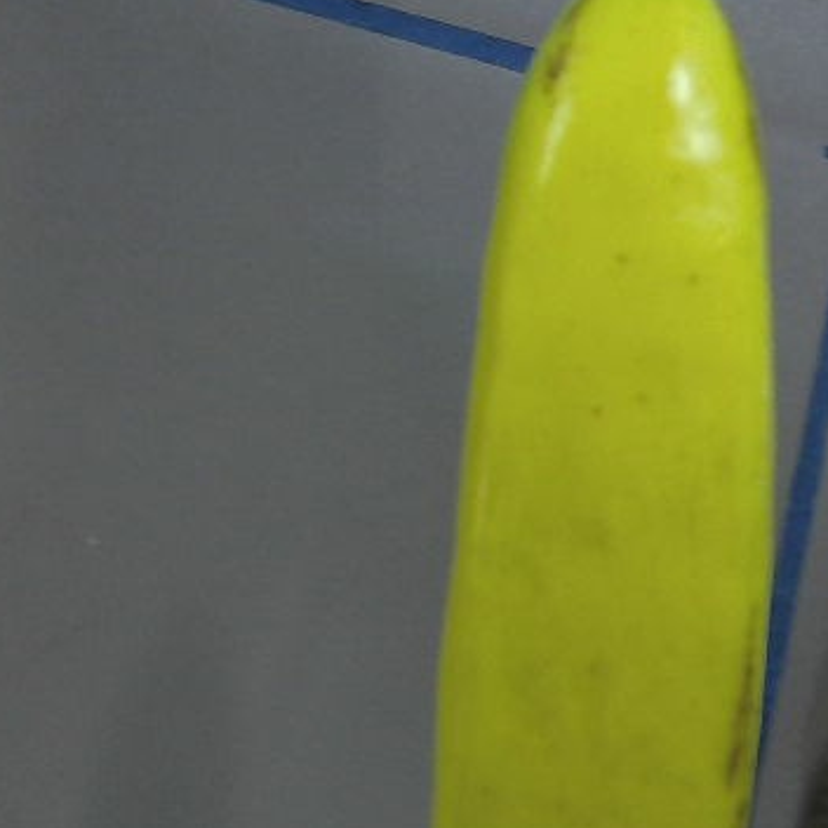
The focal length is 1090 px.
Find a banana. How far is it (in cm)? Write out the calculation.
Pixel: (612, 539)
Edges: (463, 448), (773, 472)
Span in the image = √((773 - 463)² + (472 - 448)²) = 311 px
Actual span ≈ 3.2 cm
Distance = focal length · actual span / span in the image = 1090 · 3.2 / 311 = 11.2 cm
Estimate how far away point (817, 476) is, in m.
0.386
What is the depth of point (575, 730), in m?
0.109
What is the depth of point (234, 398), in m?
0.370
